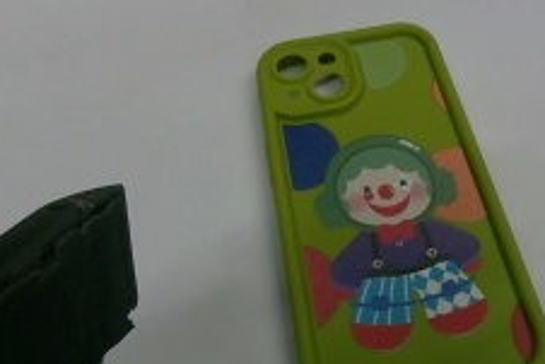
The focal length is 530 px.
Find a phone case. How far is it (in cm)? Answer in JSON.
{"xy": [423, 326], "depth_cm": 16.0}
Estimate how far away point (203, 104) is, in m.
0.221
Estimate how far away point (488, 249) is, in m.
0.171
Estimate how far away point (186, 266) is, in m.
0.185
